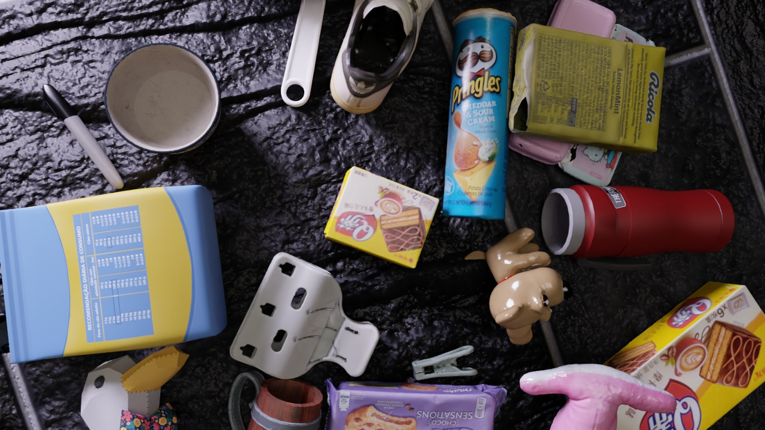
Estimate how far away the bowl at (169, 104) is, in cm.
59.3
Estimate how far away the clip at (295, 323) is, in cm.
61.3
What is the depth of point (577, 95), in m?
0.590
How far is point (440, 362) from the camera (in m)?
0.628
